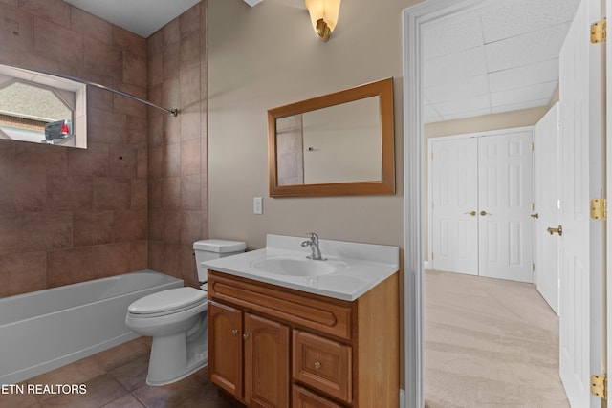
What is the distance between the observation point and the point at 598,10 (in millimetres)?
1169

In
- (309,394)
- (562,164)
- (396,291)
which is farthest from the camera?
(562,164)

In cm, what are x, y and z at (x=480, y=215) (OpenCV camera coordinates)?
(257, 17, 405)

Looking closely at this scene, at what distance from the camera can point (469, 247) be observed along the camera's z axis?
414 centimetres

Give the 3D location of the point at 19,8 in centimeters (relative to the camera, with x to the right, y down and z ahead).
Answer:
(-227, -155, 218)

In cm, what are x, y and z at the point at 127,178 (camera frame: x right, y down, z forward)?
(-186, -27, 288)

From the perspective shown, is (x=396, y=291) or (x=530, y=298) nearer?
(x=396, y=291)

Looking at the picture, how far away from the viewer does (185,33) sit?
261 centimetres

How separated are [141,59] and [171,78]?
0.57 metres

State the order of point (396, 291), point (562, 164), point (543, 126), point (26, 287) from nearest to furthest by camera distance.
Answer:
point (396, 291), point (562, 164), point (26, 287), point (543, 126)

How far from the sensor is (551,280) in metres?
2.85

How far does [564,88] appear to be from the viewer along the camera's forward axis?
5.33 feet

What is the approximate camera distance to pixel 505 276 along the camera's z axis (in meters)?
3.85

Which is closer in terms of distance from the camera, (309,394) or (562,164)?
(309,394)

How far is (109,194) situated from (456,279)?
173 inches

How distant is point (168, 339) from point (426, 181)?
4134 millimetres

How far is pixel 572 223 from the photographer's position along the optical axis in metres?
1.42

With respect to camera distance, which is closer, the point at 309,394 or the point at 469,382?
the point at 309,394

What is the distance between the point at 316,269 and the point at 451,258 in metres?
3.60

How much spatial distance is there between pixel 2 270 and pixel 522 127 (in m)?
5.74

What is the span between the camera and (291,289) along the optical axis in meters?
1.16

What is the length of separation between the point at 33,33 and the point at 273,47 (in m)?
2.06

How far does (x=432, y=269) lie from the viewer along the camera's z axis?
4441mm
